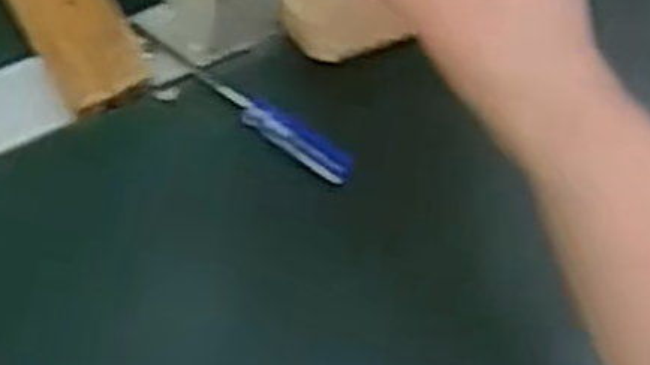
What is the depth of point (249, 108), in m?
0.508
